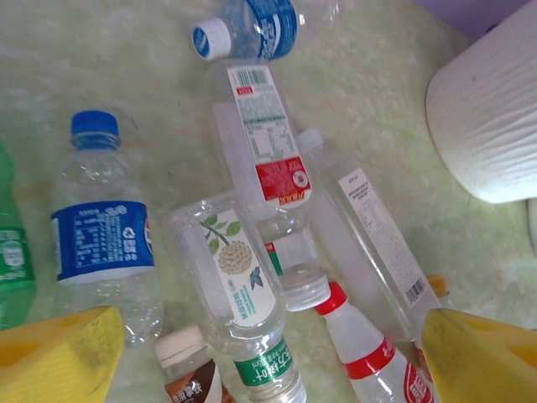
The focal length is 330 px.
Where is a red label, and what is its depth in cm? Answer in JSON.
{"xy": [367, 365], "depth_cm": 27.1}
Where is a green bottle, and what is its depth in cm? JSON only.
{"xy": [18, 287], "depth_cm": 17.5}
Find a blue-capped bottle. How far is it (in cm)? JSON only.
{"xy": [99, 217], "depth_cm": 19.4}
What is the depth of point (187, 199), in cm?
27.7
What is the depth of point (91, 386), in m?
0.077
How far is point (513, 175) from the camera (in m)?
0.388
